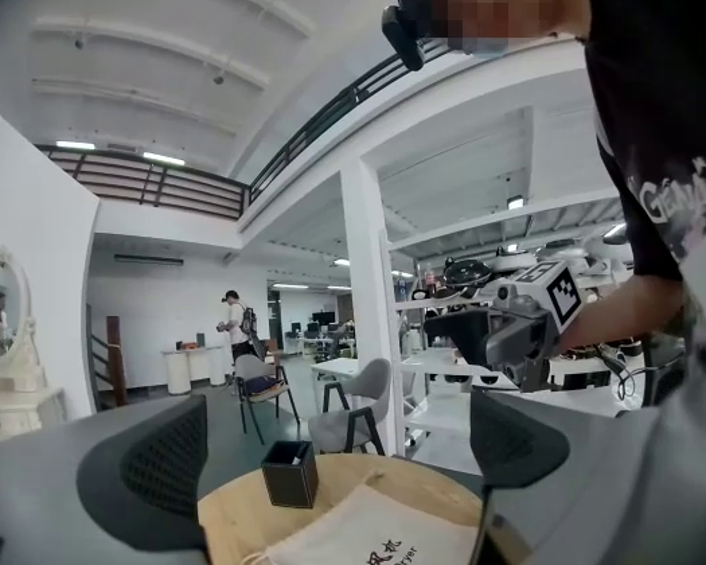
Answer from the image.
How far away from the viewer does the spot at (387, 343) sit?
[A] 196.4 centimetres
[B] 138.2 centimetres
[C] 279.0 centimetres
B
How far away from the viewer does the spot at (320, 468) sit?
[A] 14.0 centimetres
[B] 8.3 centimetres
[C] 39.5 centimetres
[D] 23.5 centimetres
C
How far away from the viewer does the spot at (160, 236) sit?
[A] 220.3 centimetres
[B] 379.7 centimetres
A
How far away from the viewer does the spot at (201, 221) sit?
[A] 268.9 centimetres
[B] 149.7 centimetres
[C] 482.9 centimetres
A
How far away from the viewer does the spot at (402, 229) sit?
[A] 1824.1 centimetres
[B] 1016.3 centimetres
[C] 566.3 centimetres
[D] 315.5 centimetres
D
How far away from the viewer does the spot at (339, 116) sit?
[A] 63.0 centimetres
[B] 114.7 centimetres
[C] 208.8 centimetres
C
